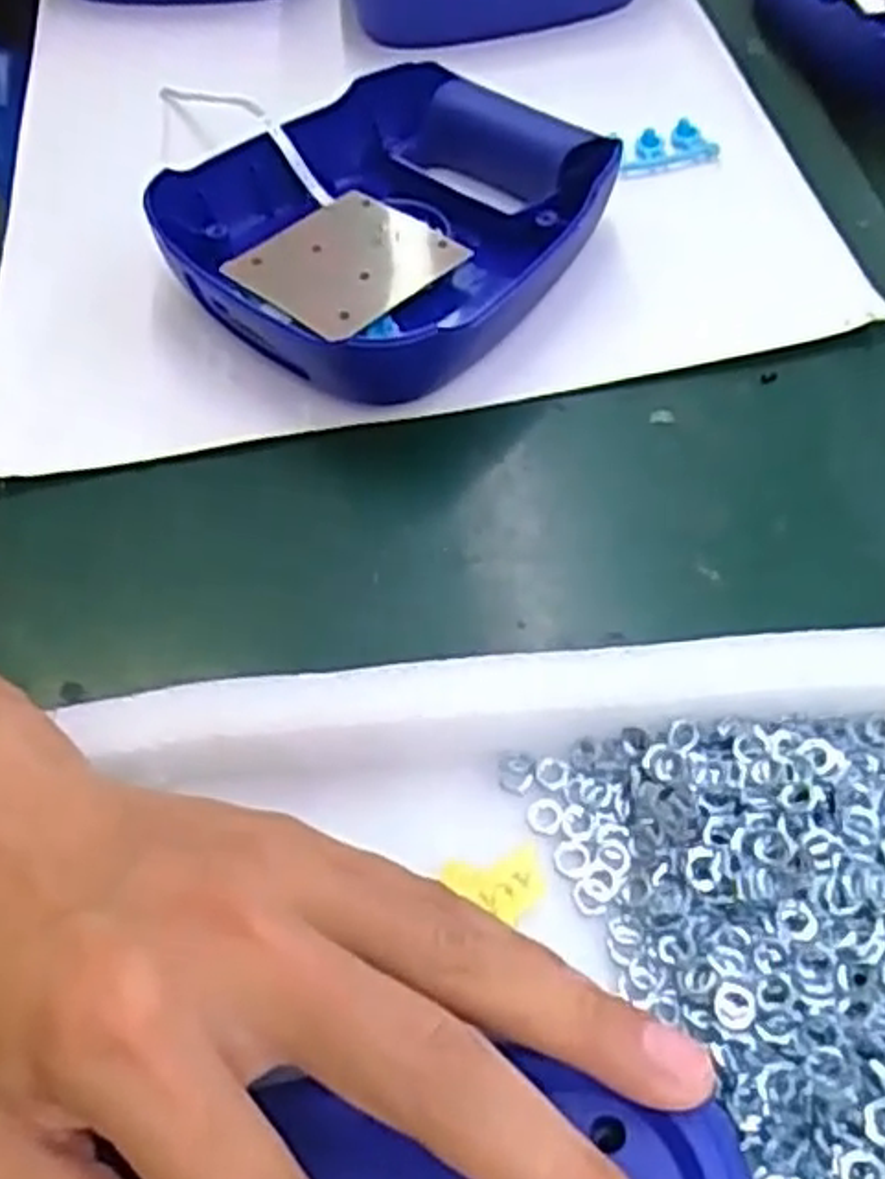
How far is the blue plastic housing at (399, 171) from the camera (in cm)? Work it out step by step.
Opposite edges: (222, 324), (616, 138)
Real span ≈ 19.5 cm
Span in the image = sqrt((616 - 222)^2 + (324 - 138)^2) = 436 px
Focal length ≈ 1070 px
Distance = focal length * real span / span in the image = 1070 * 19.5 / 436 = 47.9 cm
